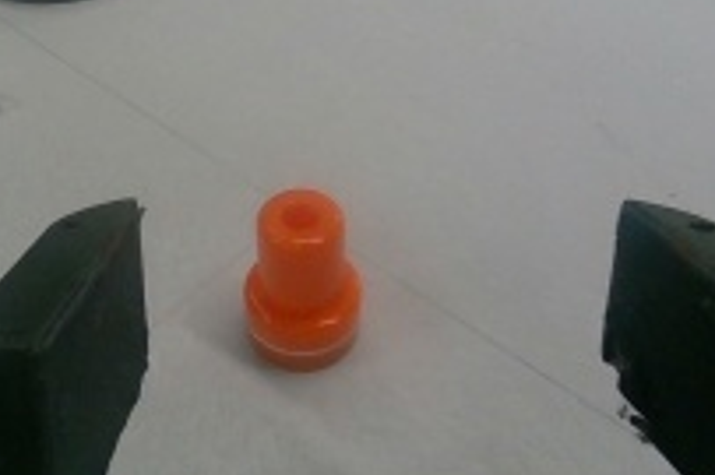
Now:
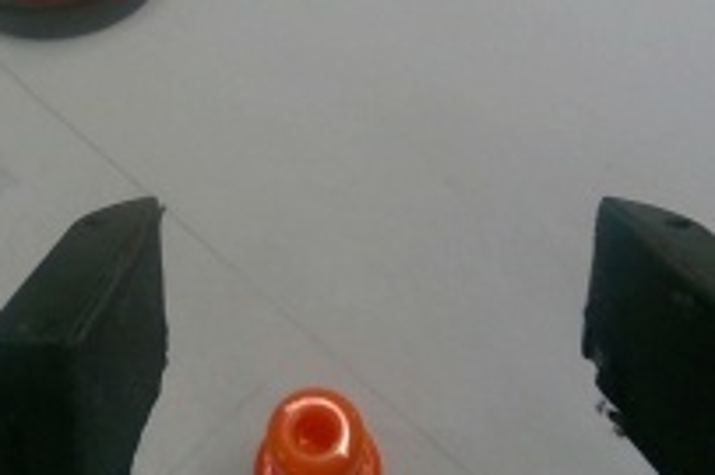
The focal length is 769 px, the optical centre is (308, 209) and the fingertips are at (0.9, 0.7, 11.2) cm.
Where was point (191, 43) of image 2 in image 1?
[181, 6]
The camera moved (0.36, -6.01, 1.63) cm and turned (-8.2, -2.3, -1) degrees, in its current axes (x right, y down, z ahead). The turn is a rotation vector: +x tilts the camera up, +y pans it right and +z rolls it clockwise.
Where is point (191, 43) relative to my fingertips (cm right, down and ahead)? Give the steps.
Match in image 1: (181, 6)
Lens distortion: small
Corrected for the turn = (181, 6) rotated by (8.2, 2.3, 1) degrees = (212, -118)
Disparity in y = -118 - 43 = -161 px
Pixels from centre = -118 - 209 = -327 px
Depth = (focal length * move down - pixels from centre * move ahead) / disparity = (769 * (-6.01) - (-327) * 1.63) / (-161) = (-4621.69 - (-533.01)) / (-161) = -4088.68 / (-161) = 25.4 cm
Right of the camera = (x - centre x) * depth / focal length = (191 - 308) * 25.4 / 769 = -3.9 cm
Down from the camera = (y - centre y) * depth / focal length = (43 - 209) * 25.4 / 769 = -5.5 cm
Offset = (right, down, depth) - fingertips = (-3.9, -5.5, 25.4) - (0.9, 0.7, 11.2) = (-4.8, -6.2, 14.2) cm
Would closing now pinch that exact spot? no
